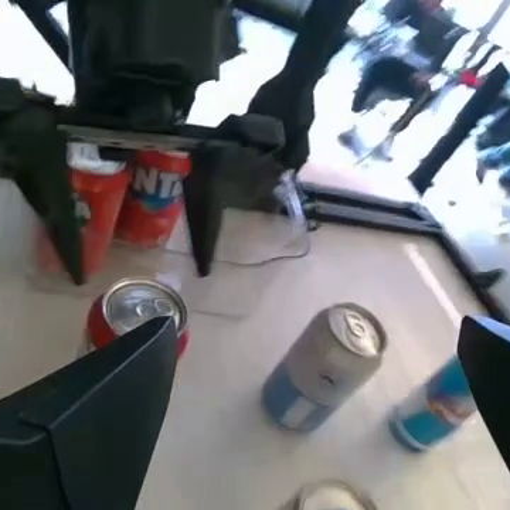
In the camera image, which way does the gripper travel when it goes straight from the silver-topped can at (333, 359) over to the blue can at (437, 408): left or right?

Right.

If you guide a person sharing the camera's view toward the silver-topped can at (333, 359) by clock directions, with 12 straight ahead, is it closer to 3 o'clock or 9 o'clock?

3 o'clock.

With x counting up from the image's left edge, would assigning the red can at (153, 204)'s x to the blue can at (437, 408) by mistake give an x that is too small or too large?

Too small.

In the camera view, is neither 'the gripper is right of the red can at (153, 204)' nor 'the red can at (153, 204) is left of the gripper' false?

Yes.

